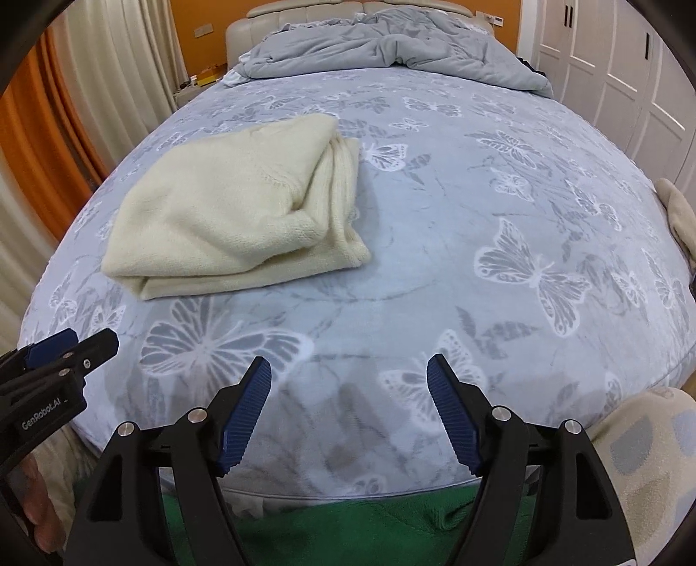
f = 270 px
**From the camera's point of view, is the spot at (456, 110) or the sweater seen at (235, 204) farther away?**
the spot at (456, 110)

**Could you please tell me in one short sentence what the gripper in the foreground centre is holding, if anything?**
The gripper is open and holding nothing.

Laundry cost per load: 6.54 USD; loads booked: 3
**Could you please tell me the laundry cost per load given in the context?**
6.54 USD

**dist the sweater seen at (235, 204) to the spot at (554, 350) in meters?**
0.282 m

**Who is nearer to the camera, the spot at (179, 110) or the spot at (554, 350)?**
the spot at (554, 350)

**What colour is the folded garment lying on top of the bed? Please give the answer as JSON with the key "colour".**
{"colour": "cream"}

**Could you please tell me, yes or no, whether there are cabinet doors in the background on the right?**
Yes, there are.

